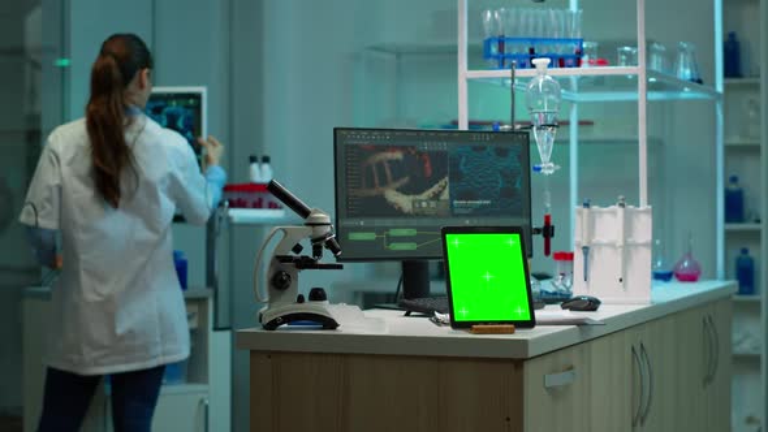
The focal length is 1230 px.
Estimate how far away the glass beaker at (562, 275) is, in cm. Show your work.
Endpoints: (562, 250), (562, 294)
Actual size ≈ 13.1 cm
Apparent size = 294 - 250 = 44 px
Depth = focal length × actual size / apparent size = 1230 × 13.1 / 44 = 366.2 cm
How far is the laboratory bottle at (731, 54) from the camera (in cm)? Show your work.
Endpoints: (731, 31), (733, 78)
Actual size ≈ 25.3 cm
Apparent size = √((733 - 731)² + (78 - 31)²) = 47 px
Depth = focal length × actual size / apparent size = 1230 × 25.3 / 47 = 662.1 cm
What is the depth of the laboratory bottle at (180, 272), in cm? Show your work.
Endpoints: (179, 250), (185, 290)
Actual size ≈ 15.1 cm
Apparent size = √((185 - 179)² + (290 - 250)²) = 40 px
Depth = focal length × actual size / apparent size = 1230 × 15.1 / 40 = 464.3 cm
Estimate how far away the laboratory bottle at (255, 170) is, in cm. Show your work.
Endpoints: (253, 154), (255, 182)
Actual size ≈ 13.5 cm
Apparent size = √((255 - 253)² + (182 - 154)²) = 28 px
Depth = focal length × actual size / apparent size = 1230 × 13.5 / 28 = 593.0 cm
